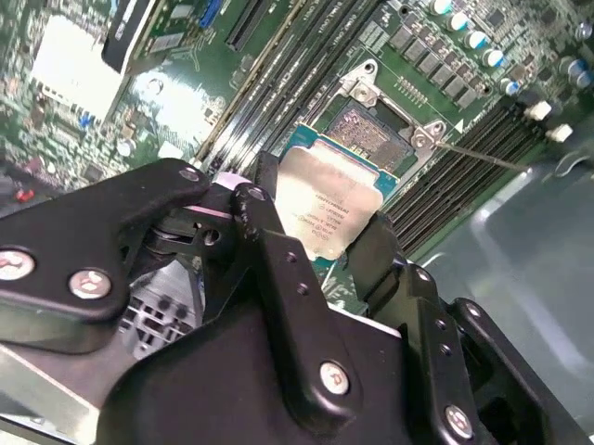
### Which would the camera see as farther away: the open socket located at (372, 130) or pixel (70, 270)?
open socket located at (372, 130)

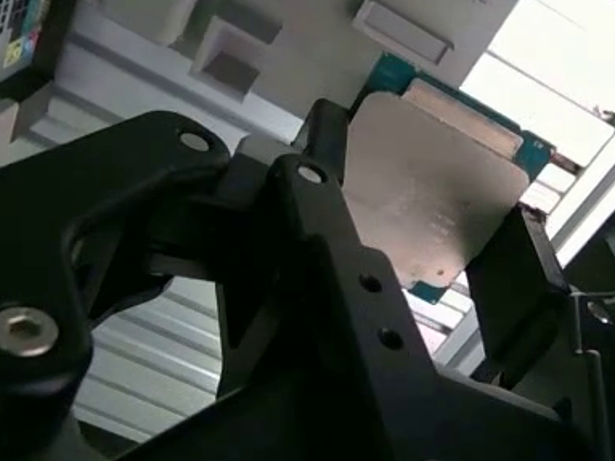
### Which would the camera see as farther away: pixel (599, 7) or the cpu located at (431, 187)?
pixel (599, 7)

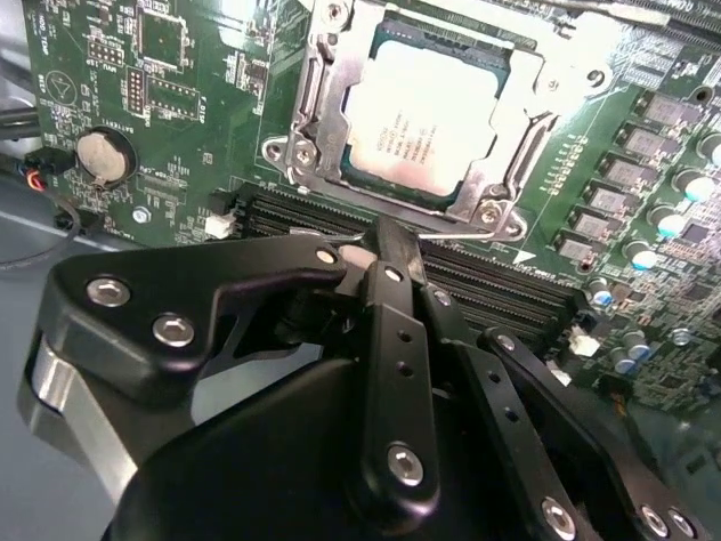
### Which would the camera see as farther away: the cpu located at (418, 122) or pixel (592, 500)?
cpu located at (418, 122)

